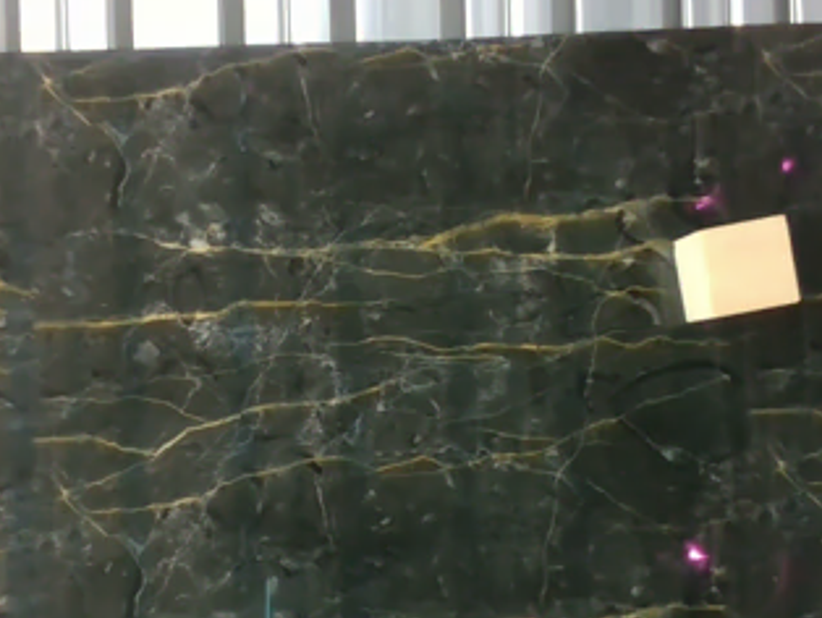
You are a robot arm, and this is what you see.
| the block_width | 3.7 centimetres |
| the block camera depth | 40.0 centimetres |
